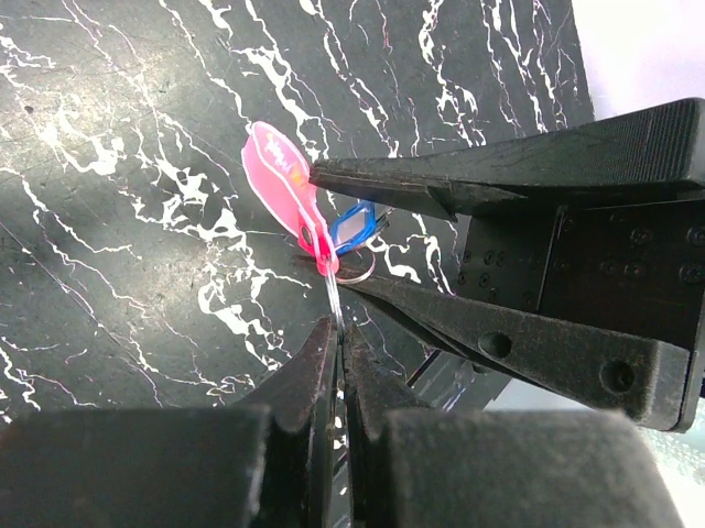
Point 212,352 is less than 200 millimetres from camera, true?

No

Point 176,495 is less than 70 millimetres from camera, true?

Yes

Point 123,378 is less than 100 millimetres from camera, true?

No

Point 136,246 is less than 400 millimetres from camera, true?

Yes

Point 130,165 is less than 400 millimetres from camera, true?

Yes

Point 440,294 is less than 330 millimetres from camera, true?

Yes

